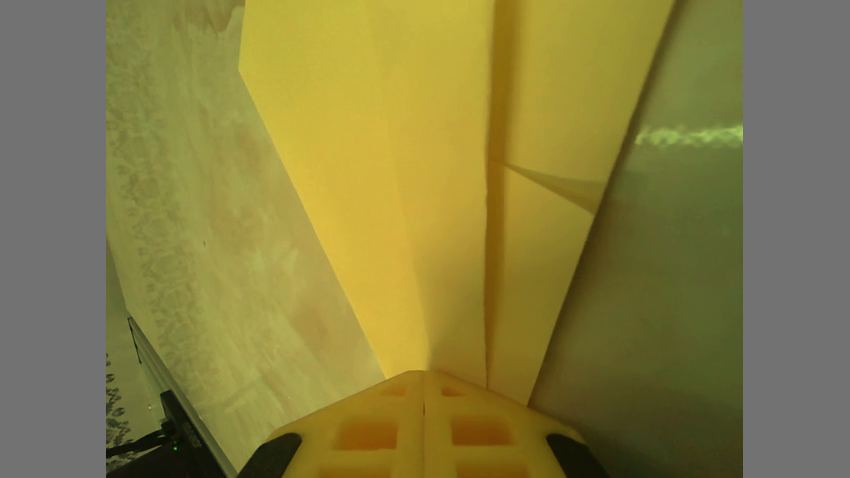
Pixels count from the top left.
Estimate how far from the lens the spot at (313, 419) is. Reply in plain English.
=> Estimated at 6.8 centimetres.
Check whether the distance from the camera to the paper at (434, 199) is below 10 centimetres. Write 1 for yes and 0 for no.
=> 1
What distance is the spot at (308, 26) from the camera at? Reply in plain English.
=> Around 9.7 centimetres.
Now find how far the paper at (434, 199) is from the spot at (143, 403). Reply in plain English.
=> About 71.4 centimetres.
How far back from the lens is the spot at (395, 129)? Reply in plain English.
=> Depth: 8.3 centimetres.
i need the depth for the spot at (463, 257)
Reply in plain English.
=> I'd estimate 7.7 centimetres.
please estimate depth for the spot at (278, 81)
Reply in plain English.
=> I'd estimate 11.3 centimetres.
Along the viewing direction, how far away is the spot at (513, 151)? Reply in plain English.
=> The depth is 6.5 centimetres.
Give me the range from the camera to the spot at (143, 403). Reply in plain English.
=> Looks like 58.9 centimetres.
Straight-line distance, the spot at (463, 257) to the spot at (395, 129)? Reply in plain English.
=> Roughly 3.1 centimetres in a straight line.
